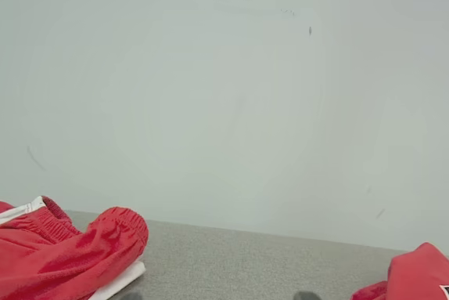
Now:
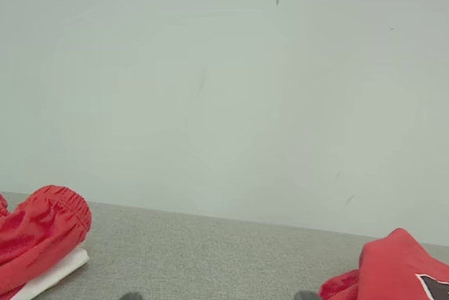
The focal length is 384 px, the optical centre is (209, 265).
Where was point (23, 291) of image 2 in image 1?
[94, 297]
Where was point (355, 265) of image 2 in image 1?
[384, 276]
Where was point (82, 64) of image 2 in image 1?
[130, 93]
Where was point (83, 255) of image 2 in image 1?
[141, 267]
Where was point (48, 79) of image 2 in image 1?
[99, 107]
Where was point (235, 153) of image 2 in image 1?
[270, 171]
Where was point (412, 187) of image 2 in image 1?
[443, 202]
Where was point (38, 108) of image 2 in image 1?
[90, 133]
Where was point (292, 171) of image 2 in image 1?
[324, 188]
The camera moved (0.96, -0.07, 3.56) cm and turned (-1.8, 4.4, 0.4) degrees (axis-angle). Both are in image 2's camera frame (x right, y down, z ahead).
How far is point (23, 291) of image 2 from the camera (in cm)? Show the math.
Match in image 1: (94, 297)
Lens distortion: small
Without the rotation = (94, 297) rotated by (1.8, -4.4, -0.4) degrees = (62, 286)
Disparity in x = 62 - 23 = 39 px
Pixels from centre = 62 - 209 = -147 px
Depth = (focal length * move right - pixels from centre * move ahead) / disparity = (384 * 0.96 - (-147) * 3.56) / 39 = (368.64 - (-523.32)) / 39 = 891.96 / 39 = 22.9 cm
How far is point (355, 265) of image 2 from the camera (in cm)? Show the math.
Match in image 1: (384, 276)
Lens distortion: small
Without the rotation = (384, 276) rotated by (1.8, -4.4, -0.4) degrees = (349, 263)
Disparity in x = 349 - 355 = -6 px, too small to triangulate
Estimated depth ~ 36.1 cm
